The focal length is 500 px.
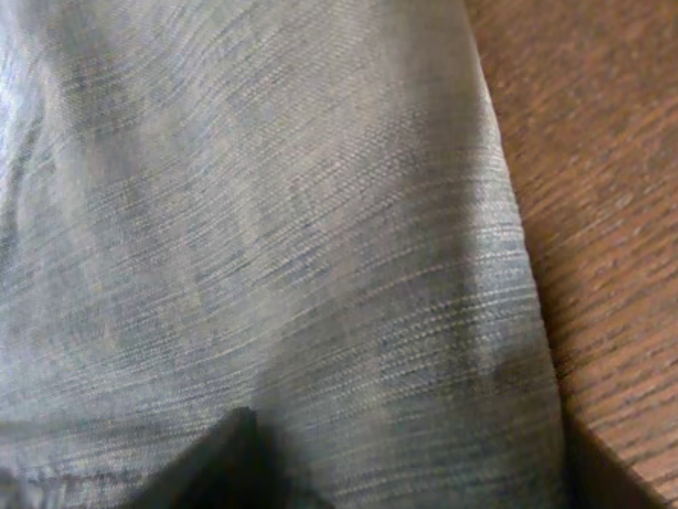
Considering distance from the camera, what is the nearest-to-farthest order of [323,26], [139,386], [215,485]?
[215,485] < [323,26] < [139,386]

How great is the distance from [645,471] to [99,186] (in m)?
0.132

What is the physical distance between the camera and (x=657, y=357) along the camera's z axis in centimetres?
8.4

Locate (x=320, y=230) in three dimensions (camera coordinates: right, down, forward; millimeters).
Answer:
(-3, -5, 99)

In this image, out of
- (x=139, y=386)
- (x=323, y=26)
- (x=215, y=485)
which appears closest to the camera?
(x=215, y=485)

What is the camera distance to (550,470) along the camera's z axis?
0.257 ft

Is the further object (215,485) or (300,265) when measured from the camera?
(300,265)

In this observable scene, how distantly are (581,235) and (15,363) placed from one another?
0.470 ft

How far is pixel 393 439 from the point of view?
0.089m

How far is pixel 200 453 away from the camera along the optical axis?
0.075m

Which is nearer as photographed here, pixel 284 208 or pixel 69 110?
pixel 284 208

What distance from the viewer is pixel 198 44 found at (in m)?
0.111

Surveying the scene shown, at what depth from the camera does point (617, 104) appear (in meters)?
0.088

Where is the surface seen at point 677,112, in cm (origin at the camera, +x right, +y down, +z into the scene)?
(6.0, -2.5, 8.3)

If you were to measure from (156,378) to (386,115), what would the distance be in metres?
0.079

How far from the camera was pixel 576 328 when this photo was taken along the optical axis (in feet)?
0.297

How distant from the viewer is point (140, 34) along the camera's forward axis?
117 mm

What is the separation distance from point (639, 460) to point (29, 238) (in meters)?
0.150

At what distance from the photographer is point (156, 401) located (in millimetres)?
118

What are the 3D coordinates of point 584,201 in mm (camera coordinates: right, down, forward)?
(47, -10, 90)

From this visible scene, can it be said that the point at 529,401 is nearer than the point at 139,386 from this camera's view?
Yes

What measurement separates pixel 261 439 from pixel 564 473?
5.8 centimetres
